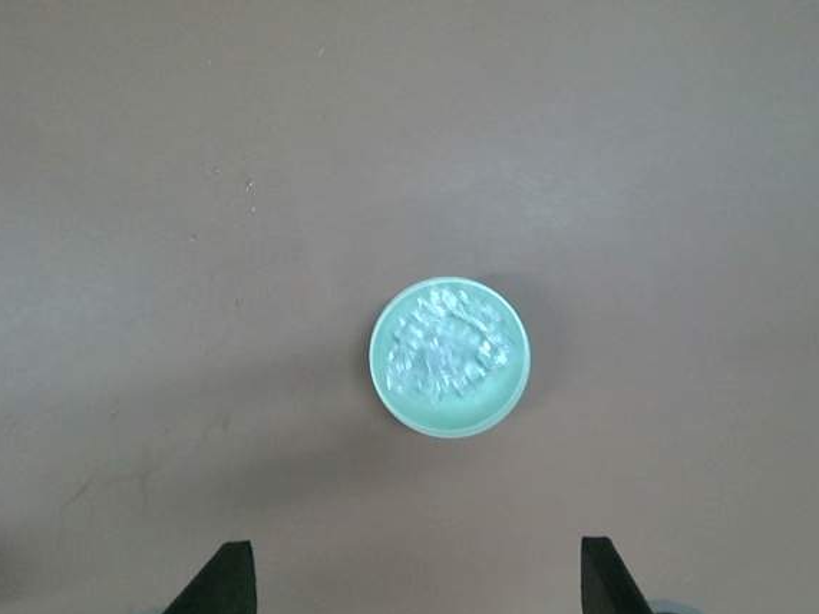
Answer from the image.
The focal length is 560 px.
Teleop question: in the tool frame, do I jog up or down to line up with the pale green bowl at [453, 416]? Down.
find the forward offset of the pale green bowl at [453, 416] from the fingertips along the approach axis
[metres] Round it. 0.33 m.
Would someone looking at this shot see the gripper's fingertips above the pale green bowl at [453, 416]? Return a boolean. False.
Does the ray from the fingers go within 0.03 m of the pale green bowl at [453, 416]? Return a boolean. False
